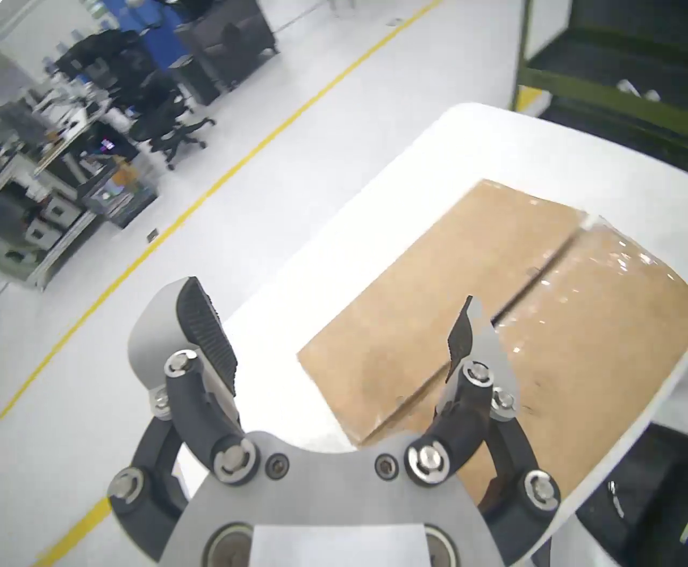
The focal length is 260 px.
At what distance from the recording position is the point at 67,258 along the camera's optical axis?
8.082ft

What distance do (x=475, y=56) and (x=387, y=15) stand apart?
1.383 m

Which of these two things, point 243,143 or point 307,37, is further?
point 307,37

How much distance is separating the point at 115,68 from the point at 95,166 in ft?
2.912

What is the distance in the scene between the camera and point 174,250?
1.848 m

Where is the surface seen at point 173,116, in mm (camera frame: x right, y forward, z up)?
(-1531, 2328, 1611)

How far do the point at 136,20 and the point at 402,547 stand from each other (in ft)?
14.612

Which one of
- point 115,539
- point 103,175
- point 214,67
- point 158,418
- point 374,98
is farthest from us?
point 214,67

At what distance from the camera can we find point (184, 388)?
68 mm

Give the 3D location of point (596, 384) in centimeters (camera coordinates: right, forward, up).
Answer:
(20.4, 18.5, -7.7)

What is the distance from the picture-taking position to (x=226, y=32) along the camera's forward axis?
98.15 inches

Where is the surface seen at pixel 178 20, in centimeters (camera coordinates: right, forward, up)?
(-183.8, 271.4, 312.0)

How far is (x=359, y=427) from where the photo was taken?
0.237 meters

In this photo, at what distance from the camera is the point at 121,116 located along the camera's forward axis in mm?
2866

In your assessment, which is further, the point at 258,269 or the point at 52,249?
the point at 52,249

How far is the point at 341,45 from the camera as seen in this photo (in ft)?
7.829

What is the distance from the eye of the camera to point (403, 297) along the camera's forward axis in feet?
0.896

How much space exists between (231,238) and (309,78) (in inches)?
69.58

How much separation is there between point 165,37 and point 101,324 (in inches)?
134.99

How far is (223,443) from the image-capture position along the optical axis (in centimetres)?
6.1

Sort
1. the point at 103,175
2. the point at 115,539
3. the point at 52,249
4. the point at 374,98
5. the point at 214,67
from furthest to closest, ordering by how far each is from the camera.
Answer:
the point at 214,67 > the point at 52,249 > the point at 103,175 > the point at 374,98 > the point at 115,539

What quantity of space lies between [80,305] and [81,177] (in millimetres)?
1128

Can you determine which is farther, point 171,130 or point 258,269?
point 171,130
